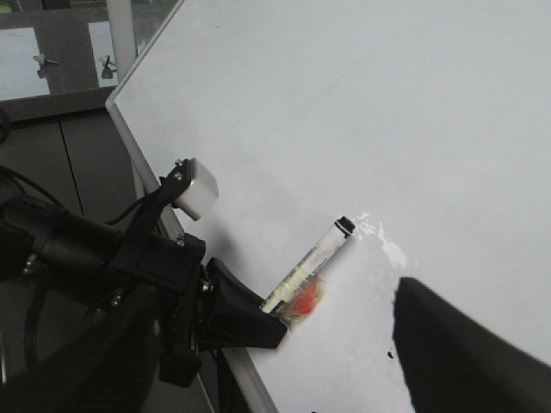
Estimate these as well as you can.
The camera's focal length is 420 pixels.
forward gripper travel left to the marker seen at (x=341, y=230): 0.20 m
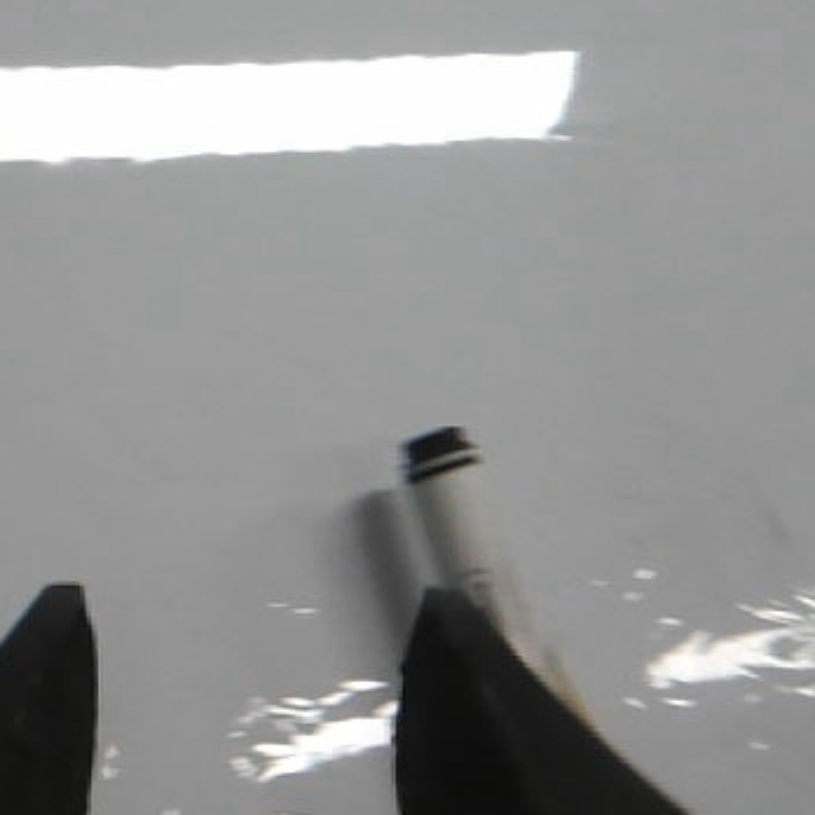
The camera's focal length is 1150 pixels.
forward gripper travel left to the marker seen at (x=441, y=462): 0.12 m
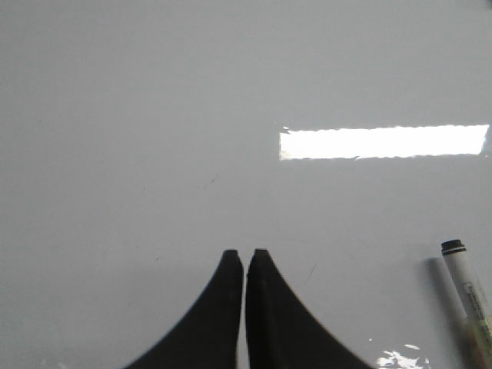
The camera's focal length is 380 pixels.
forward gripper travel left to the marker seen at (x=472, y=296): 0.11 m
